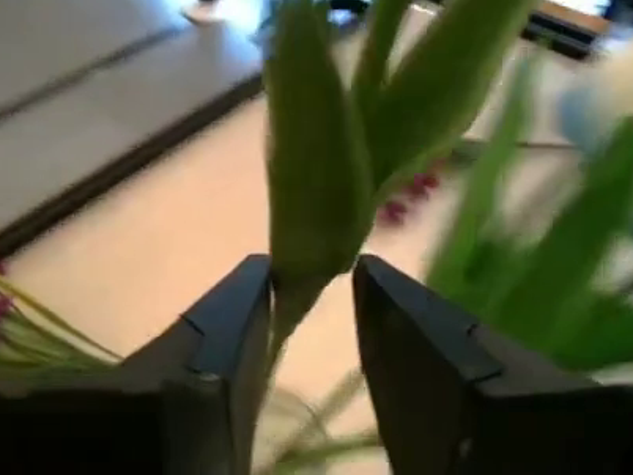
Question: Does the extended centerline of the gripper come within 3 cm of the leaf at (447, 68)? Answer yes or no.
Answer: no

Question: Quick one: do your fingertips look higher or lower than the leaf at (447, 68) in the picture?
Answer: lower

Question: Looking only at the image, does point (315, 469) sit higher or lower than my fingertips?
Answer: lower

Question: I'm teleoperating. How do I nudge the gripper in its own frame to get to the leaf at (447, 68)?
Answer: right 3.0 cm, then up 4.4 cm, then forward 1.2 cm

